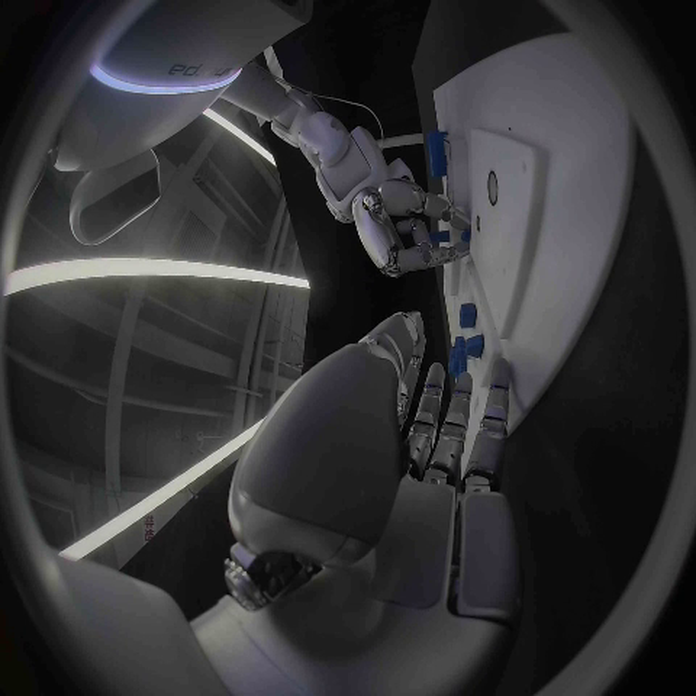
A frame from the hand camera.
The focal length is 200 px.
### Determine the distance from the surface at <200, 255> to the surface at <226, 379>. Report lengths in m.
1.43

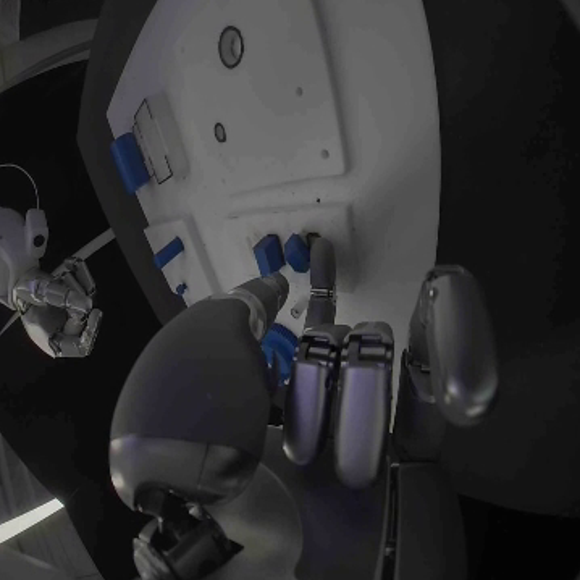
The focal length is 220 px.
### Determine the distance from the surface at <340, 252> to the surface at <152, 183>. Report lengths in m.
0.25

